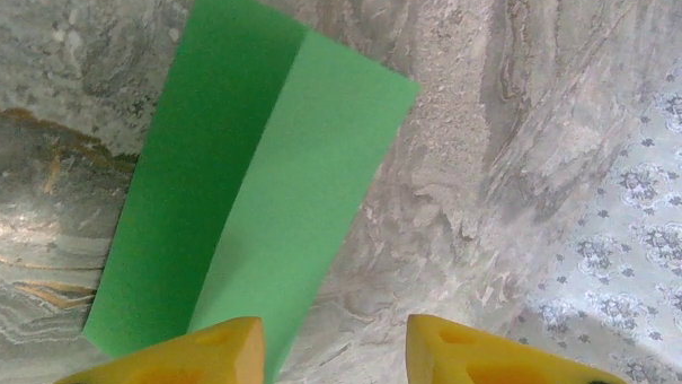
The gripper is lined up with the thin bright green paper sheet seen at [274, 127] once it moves 0.01 m to the left and 0.04 m up.
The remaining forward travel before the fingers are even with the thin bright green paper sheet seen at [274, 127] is 0.02 m.
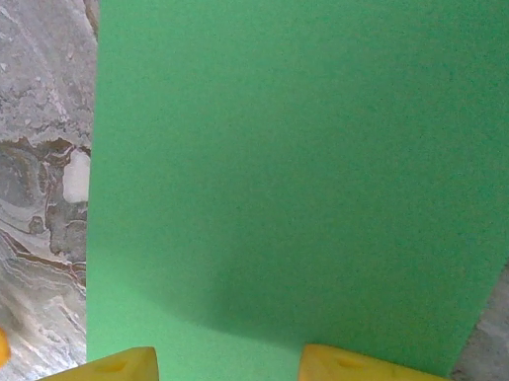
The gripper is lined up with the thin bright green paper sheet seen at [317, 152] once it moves 0.02 m to the right and 0.05 m up.
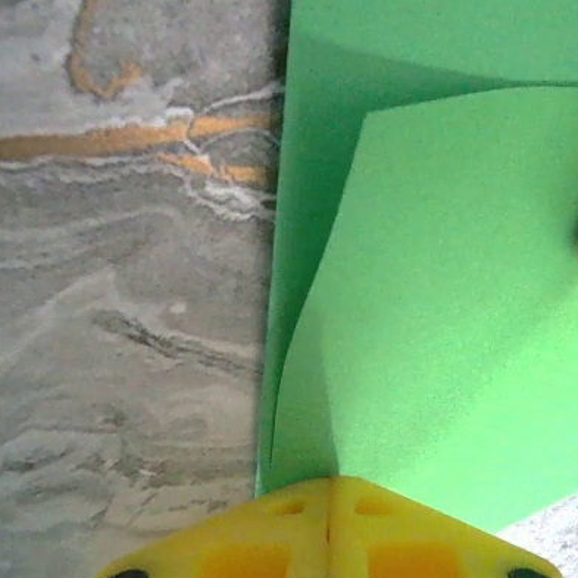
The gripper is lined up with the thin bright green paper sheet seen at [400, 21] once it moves 0.01 m to the right and 0.07 m up.
